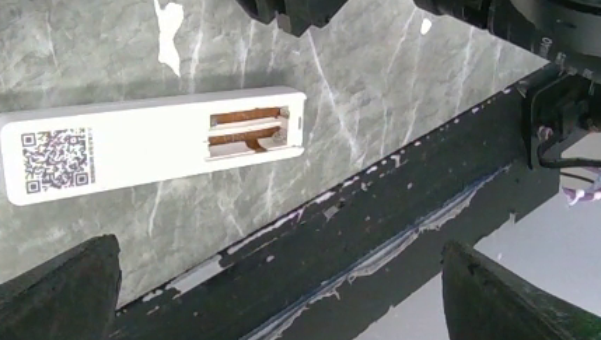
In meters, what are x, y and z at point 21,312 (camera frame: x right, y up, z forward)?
(-0.045, -0.023, 0.097)

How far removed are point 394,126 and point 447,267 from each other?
0.259m

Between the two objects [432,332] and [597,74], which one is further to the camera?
[432,332]

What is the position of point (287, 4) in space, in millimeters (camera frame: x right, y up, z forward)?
(-4, 56, 207)

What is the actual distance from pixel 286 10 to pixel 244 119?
0.326 feet

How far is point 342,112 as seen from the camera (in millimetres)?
364

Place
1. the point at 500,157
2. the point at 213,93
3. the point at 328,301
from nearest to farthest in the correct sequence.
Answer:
the point at 213,93
the point at 328,301
the point at 500,157

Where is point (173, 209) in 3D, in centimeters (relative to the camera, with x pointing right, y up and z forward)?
(-6.5, -2.0, 31.2)

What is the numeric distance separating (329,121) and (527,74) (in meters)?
0.198

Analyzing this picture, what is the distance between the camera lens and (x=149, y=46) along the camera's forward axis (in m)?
0.281

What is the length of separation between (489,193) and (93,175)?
32.3 centimetres

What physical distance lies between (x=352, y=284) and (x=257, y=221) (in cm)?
9.5

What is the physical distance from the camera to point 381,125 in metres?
0.387

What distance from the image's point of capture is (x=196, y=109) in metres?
0.281

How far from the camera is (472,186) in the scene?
1.512 ft

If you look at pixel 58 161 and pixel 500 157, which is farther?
pixel 500 157

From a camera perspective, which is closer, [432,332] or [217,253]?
[217,253]

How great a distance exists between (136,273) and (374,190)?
0.166 m

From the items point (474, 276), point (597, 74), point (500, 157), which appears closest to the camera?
point (474, 276)

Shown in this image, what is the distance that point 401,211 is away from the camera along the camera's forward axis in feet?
1.382

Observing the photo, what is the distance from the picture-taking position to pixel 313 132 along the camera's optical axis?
13.94 inches

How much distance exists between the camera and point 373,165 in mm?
394

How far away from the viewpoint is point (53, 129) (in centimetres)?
24.4
